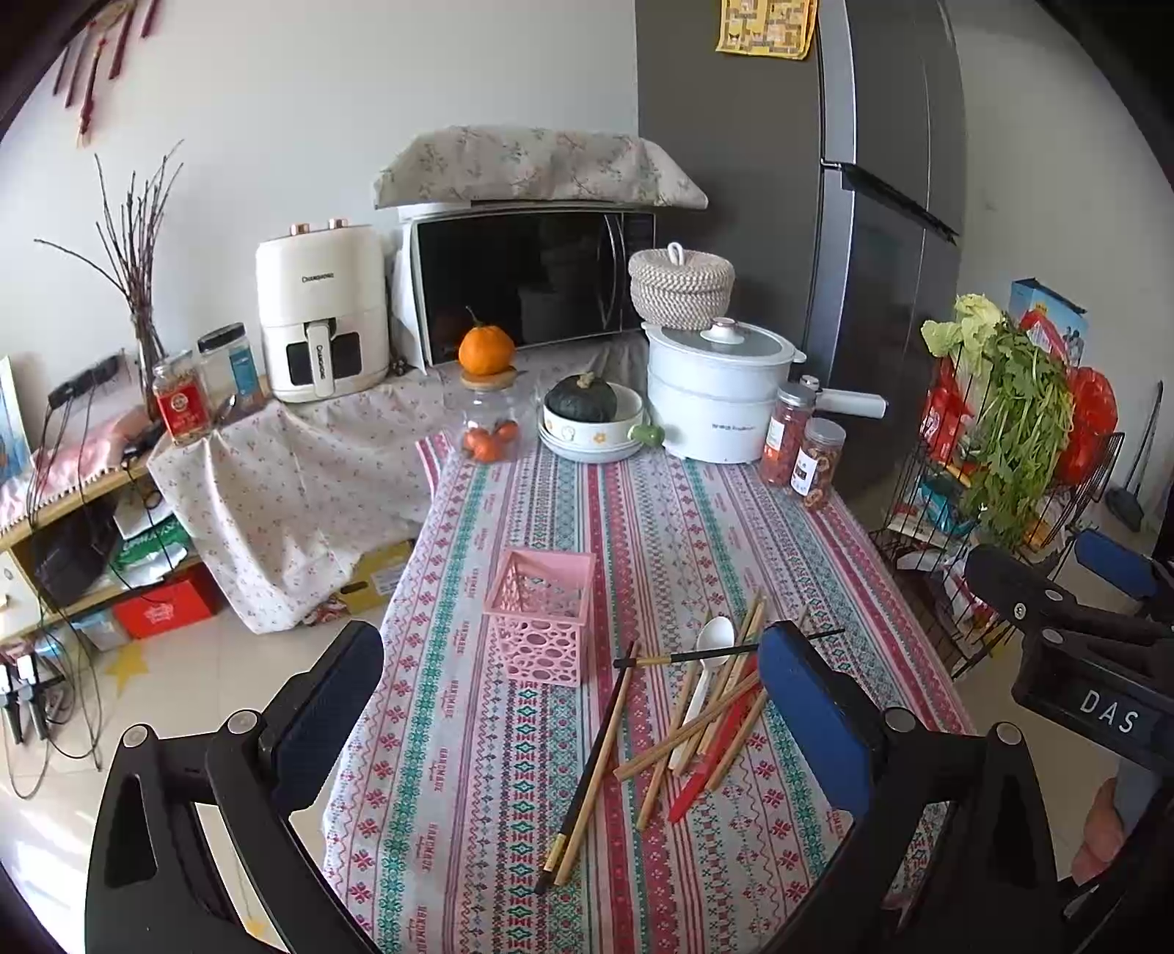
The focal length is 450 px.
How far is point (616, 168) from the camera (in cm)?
62.5
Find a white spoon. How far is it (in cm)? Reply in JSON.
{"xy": [715, 634], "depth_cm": 40.7}
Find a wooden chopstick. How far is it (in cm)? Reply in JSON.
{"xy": [633, 766], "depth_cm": 30.2}
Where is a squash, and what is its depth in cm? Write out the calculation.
Location: (585, 398)
Edge pixels: (546, 397), (616, 397)
Size in the image = 616 − 546 = 70 px
Real size ≈ 10.4 cm
Depth = focal length × real size / size in the image = 450 × 10.4 / 70 = 66.9 cm
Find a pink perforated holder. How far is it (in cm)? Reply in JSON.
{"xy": [540, 597], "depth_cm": 40.9}
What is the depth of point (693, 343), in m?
0.61
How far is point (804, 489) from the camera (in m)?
0.56
